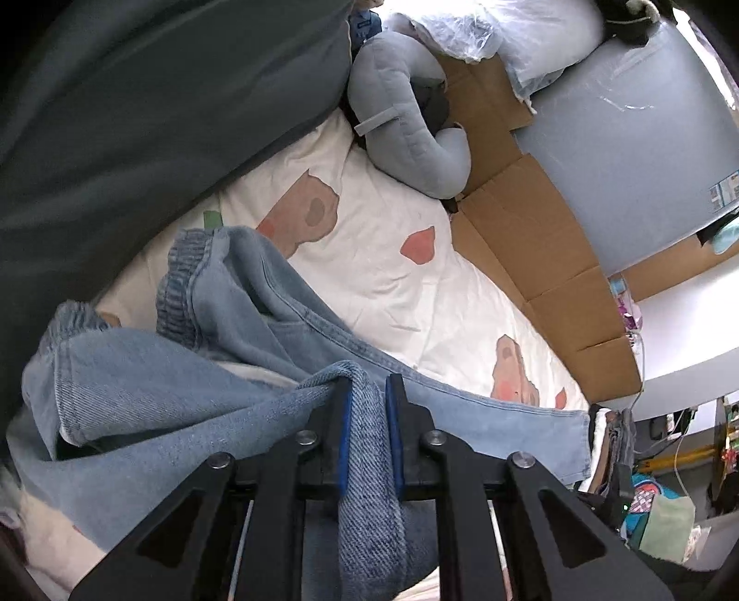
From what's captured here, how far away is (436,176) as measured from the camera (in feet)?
1.191

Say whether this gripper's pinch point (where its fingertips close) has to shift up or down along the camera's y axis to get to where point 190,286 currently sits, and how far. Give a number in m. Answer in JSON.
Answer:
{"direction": "up", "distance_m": 0.052}

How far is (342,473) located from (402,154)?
354 mm

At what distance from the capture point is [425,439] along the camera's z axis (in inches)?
2.94

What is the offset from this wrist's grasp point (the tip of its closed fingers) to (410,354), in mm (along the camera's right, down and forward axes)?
(54, 25, 248)

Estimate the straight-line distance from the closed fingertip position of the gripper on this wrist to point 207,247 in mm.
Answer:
173

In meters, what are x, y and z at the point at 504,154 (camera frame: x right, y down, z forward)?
(0.274, -0.319, 0.470)

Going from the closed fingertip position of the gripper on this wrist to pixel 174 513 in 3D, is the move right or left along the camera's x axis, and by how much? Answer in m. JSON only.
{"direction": "left", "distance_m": 0.047}

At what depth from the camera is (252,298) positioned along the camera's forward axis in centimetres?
25.5

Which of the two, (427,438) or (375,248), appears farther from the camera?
(375,248)

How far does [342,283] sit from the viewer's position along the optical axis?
0.346m

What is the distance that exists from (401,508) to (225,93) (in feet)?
0.964

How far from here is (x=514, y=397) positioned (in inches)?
18.92

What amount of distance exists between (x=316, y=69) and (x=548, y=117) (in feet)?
1.471

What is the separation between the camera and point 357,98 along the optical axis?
0.913 feet

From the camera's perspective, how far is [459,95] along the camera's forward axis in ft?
1.329

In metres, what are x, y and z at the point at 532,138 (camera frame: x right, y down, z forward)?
(0.323, -0.344, 0.423)

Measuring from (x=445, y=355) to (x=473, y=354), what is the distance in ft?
0.235

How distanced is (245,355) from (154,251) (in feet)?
0.588

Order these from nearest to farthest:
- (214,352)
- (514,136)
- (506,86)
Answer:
(214,352) → (506,86) → (514,136)

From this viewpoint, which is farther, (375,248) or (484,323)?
(484,323)

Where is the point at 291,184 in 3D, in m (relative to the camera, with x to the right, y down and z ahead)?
(-0.094, -0.149, 0.304)

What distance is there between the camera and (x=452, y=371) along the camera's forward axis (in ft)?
1.362

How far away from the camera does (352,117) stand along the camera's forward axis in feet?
1.079

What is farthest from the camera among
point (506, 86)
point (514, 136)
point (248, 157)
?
point (514, 136)

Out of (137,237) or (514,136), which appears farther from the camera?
(514,136)

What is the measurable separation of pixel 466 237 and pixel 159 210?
561mm
